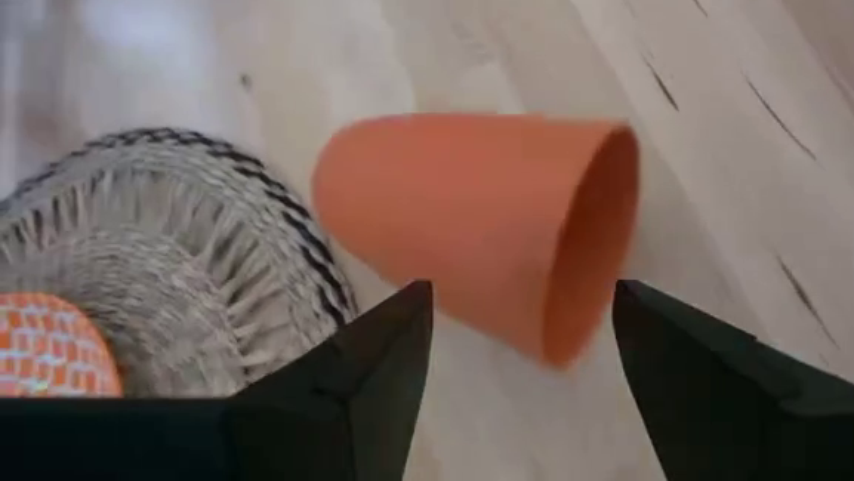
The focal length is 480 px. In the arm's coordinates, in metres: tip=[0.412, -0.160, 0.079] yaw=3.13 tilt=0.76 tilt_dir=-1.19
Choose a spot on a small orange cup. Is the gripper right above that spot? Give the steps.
Small orange cup: at (481, 230)
Where the gripper would land: (539, 308)
Offset right in the image ≈ -0.014 m
Offset up in the image ≈ 0.021 m
Image right, in the arm's axes = (cos(yaw), sin(yaw)) = (cos(3.13), sin(3.13)) = (-1.000, 0.012)
Image up, in the arm's axes = (-sin(yaw), cos(yaw)) = (-0.012, -1.000)
Move = offset right * image right + offset up * image up = -0.014 * (-1.000, 0.012) + 0.021 * (-0.012, -1.000) = (0.014, -0.021) m
New position = tip + move = (0.412, -0.160) + (0.014, -0.021) = (0.426, -0.181) m
Length of the move = sqrt(0.014^2 + (-0.021)^2) = 0.025 m
Lined up (within 0.02 m)? 0.025 >= 0.02, so no
